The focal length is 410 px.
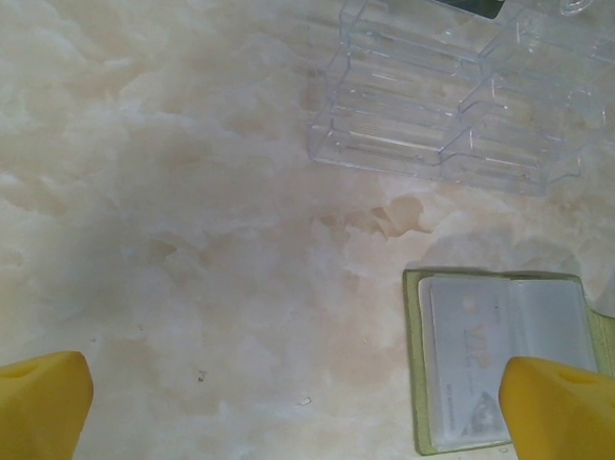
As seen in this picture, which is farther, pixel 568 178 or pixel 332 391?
pixel 568 178

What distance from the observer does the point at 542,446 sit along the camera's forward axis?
0.082m

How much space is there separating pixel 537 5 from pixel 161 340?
0.971 ft

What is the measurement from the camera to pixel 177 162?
222mm

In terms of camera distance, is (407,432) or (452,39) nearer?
(407,432)

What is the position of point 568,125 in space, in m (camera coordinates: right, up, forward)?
(0.224, 0.090, 0.358)

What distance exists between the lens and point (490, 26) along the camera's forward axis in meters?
0.349

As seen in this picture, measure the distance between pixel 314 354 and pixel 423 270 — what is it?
91 millimetres

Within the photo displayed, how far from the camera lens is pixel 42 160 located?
0.197 meters

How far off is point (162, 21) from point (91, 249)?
140mm

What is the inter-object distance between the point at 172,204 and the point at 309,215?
0.078 meters

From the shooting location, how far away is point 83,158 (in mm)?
204

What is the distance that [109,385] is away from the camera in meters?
0.187

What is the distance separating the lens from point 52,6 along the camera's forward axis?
0.215m

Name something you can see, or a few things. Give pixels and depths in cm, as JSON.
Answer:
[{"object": "silvery card", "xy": [467, 358], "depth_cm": 25.3}]

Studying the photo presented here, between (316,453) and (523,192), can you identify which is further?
(523,192)

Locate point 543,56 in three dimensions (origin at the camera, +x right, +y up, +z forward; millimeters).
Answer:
(206, 152, 363)

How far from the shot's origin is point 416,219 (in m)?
0.274
